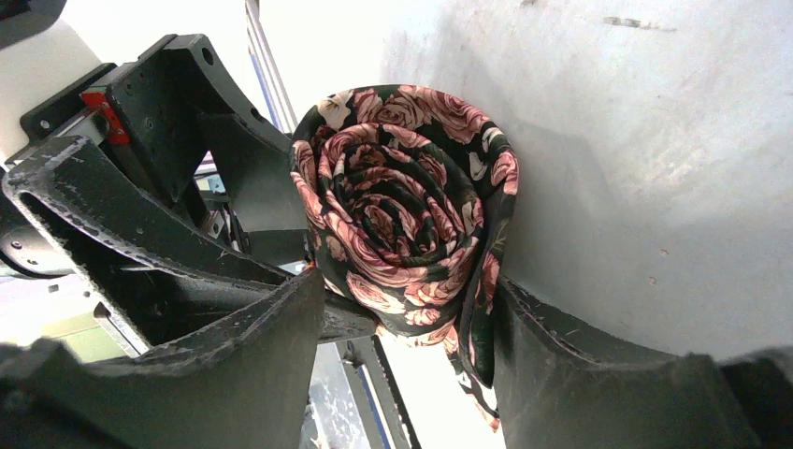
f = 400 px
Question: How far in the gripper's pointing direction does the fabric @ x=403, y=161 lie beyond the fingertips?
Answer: About 30 millimetres along the axis.

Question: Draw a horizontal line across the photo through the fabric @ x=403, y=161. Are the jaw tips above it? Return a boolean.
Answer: False.

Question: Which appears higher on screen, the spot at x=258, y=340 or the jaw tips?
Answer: In the picture, the jaw tips appear higher than the spot at x=258, y=340.

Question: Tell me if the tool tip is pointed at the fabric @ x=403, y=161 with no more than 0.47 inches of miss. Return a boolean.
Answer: false

